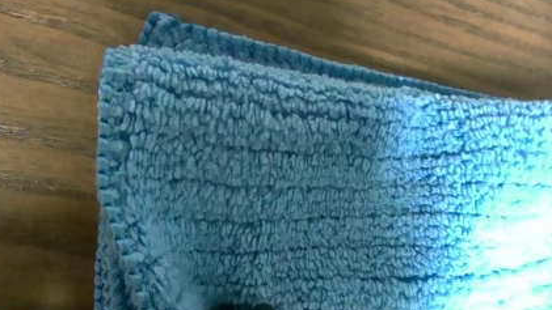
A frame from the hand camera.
The estimated depth of pixel <159, 141> from the camera is 8 centimeters.
In this photo, of pixel <235, 38> and pixel <497, 0>, the one closer to the camera is pixel <235, 38>.
From where the picture was taken, pixel <291, 26> is about 11 centimeters away.
Of the two, pixel <547, 246> and pixel <88, 213>, the one nearest the camera is pixel <88, 213>.
From the viewpoint of this photo, pixel <395, 56> is 12 centimeters away.
The 3D distance between pixel <497, 0> and pixel <88, 213> comes to 14 centimeters.
